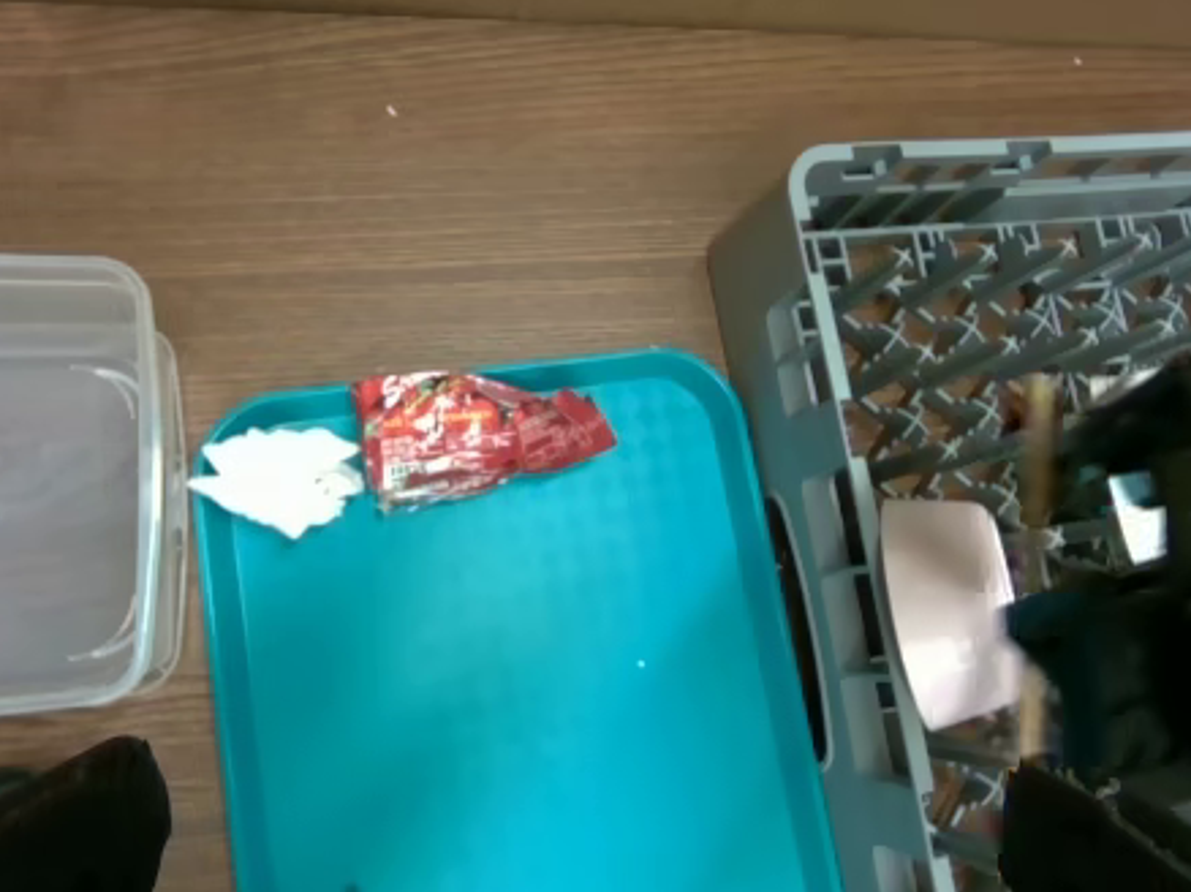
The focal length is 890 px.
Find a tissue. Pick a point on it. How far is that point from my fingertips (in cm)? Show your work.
Where the fingertips would meet: pixel (579, 788), depth ≈ 9.5 cm
Tissue: pixel (286, 482), depth ≈ 44.9 cm
Ahead = object depth - fingertip depth = 44.9 - 9.5 = 35.4 cm
Right of the fingertips ≈ -15.2 cm
Down from the fingertips ≈ -3.0 cm
Distance = √(ahead² + right² + down²) = √(35.4² + (-15.2)² + (-3.0)²) = 38.6 cm
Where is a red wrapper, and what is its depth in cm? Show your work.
Location: (460, 431)
Opposite edges: (364, 447), (594, 407)
Size in the image = √((594 - 364)² + (447 - 407)²) = 233 px
Physical size ≈ 12.7 cm
Distance = focal length × physical size / size in the image = 890 × 12.7 / 233 = 48.5 cm
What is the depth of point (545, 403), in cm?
48.7
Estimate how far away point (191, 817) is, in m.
0.437
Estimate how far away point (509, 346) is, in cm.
51.5
